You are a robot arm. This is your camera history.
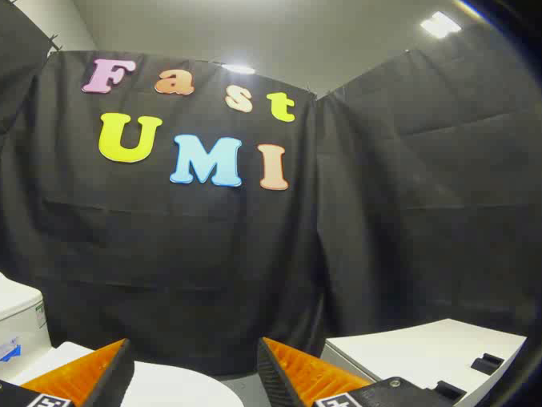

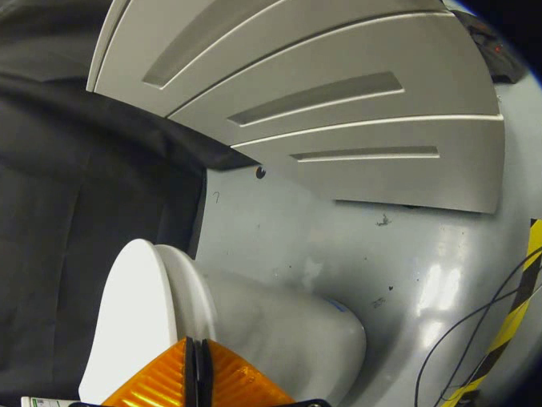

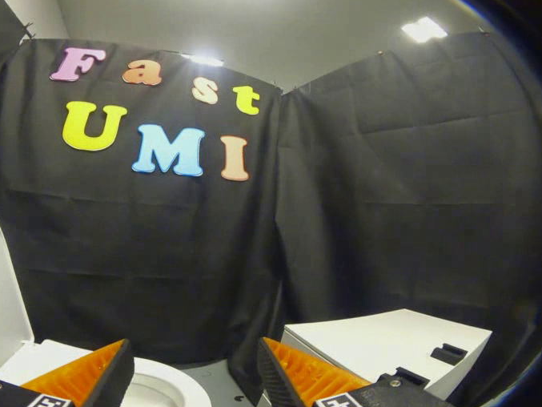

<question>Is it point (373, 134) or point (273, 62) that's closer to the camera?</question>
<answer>Point (373, 134) sits closer.</answer>
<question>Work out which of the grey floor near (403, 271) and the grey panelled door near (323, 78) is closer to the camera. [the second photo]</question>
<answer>The closer one is the grey panelled door.</answer>
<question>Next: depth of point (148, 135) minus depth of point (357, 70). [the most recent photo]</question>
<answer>Depth difference is -25.1 cm.</answer>
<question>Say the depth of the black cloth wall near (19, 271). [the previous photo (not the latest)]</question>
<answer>Depth: 57.0 cm.</answer>
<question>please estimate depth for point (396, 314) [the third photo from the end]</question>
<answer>88.9 cm from the camera.</answer>
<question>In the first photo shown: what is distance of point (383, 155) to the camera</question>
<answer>123.0 cm.</answer>
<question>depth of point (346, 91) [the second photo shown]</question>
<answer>Approximately 19.1 cm.</answer>
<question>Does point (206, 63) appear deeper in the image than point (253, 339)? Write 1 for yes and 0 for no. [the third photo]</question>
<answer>1</answer>
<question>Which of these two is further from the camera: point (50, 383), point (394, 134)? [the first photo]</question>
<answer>Looks like point (394, 134).</answer>
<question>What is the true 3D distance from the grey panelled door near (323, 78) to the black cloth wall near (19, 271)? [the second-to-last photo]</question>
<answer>It comes to 105.0 cm.</answer>
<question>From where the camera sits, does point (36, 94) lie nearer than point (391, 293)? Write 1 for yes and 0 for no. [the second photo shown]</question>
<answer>0</answer>
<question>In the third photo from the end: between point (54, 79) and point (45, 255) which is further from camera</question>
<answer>Point (54, 79) sits farther back.</answer>
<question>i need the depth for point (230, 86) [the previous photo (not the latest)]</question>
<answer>Close to 22.1 cm.</answer>
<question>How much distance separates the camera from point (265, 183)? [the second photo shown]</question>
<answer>Roughly 76.1 cm.</answer>
